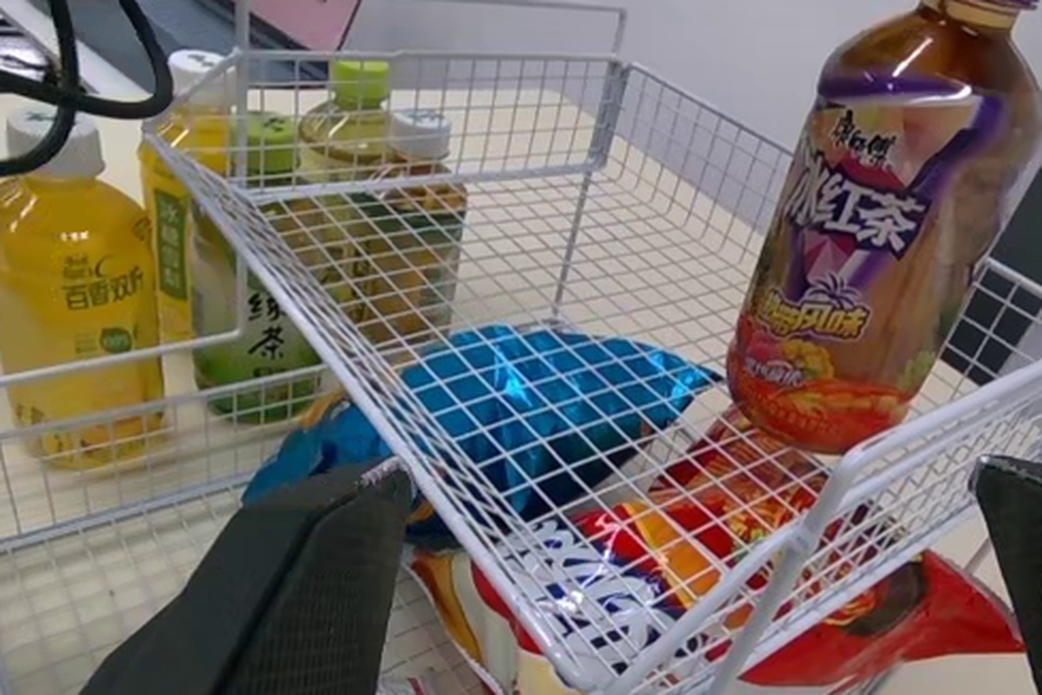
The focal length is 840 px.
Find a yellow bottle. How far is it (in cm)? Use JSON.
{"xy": [64, 244], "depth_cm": 31.0}
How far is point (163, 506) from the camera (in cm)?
36.2
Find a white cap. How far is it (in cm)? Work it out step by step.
Pixel: (420, 126)
Endpoints: (393, 135), (450, 135)
Size in the image = 450 - 393 = 57 px
True size ~ 2.7 cm
Distance from the camera = focal length * true size / size in the image = 840 * 2.7 / 57 = 39.8 cm
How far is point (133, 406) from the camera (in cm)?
33.3
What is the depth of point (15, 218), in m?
0.306
